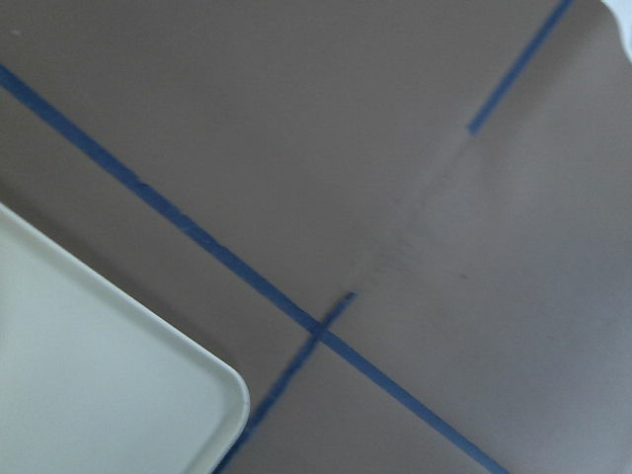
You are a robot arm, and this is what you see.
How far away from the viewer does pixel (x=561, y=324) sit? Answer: Approximately 17.2 inches.
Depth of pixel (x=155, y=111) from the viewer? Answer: Approximately 11.8 inches.
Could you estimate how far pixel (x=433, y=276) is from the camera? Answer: Approximately 15.0 inches.
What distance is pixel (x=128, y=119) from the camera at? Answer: Approximately 11.6 inches.
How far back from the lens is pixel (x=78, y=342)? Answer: Approximately 11.1 inches.
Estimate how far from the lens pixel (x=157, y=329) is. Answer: Approximately 11.8 inches.
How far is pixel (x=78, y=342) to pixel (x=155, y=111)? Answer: Approximately 6.1 inches.
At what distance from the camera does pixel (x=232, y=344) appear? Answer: Approximately 12.6 inches.
